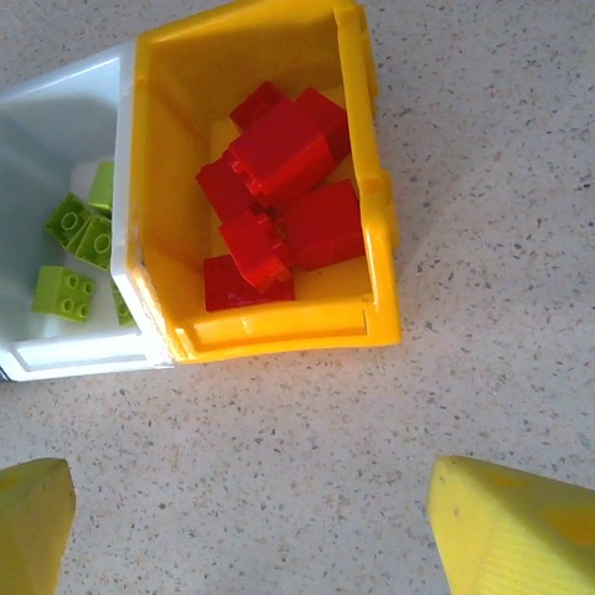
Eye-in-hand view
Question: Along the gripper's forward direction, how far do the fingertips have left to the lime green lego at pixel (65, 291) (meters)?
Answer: 0.215

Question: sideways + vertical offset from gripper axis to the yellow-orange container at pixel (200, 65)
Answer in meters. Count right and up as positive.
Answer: [-0.027, 0.072]

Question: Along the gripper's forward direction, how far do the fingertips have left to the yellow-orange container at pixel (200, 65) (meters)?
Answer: 0.241

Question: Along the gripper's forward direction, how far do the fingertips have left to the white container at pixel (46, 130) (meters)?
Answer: 0.279

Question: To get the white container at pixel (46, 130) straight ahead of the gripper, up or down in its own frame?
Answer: up

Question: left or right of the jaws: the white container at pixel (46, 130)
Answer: left

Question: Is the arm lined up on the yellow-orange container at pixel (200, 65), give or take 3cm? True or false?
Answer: false

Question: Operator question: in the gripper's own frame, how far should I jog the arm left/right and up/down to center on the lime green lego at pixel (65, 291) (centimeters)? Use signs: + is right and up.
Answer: [-11.7, -6.0]

